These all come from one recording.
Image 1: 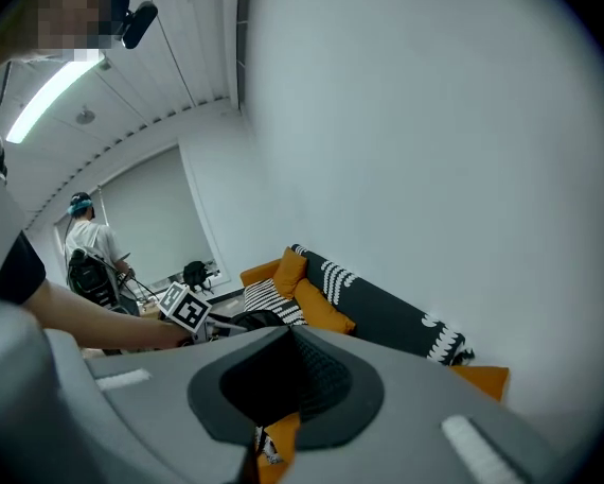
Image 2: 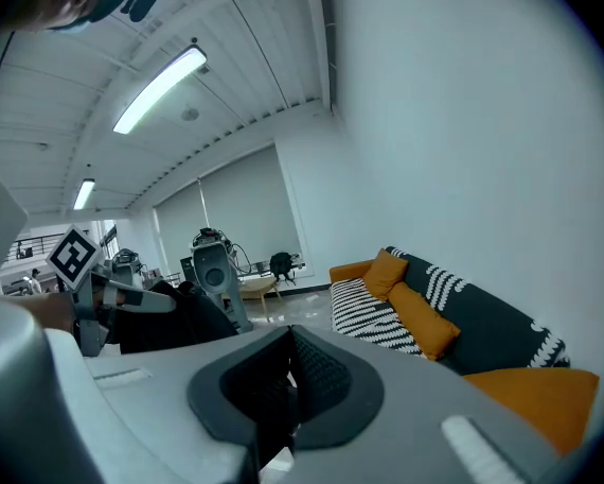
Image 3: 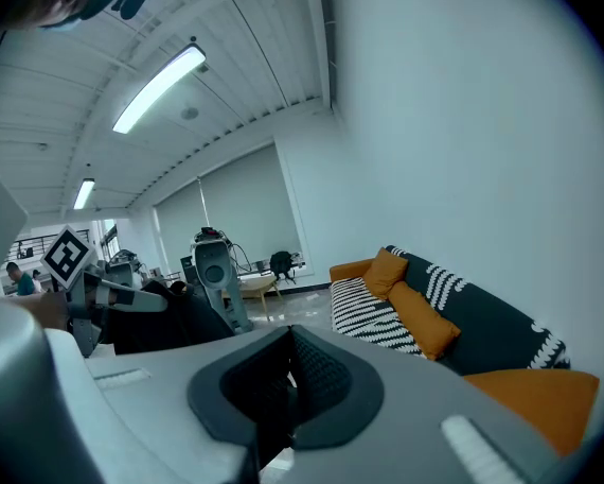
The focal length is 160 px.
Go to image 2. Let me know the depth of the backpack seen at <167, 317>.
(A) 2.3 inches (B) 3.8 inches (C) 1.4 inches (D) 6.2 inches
D

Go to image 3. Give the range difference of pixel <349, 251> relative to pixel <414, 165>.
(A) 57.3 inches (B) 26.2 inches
A

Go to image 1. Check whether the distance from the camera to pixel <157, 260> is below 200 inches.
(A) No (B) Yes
B

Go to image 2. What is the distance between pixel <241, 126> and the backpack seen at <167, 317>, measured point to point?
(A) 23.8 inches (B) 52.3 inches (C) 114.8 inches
C

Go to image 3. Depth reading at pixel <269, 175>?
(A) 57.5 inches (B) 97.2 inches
B

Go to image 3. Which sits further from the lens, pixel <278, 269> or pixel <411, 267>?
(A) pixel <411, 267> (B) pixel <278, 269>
B

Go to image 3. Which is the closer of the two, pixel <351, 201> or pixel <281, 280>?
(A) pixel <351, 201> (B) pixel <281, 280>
A

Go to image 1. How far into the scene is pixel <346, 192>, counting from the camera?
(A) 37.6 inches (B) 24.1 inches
B

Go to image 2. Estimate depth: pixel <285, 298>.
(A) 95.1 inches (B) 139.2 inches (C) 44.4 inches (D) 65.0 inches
A

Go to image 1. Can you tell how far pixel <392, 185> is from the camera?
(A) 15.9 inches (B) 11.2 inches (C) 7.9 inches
A

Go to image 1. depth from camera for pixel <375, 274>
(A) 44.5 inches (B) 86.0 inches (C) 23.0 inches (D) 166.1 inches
C

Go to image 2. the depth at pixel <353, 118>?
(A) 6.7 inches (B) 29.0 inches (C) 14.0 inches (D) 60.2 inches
D

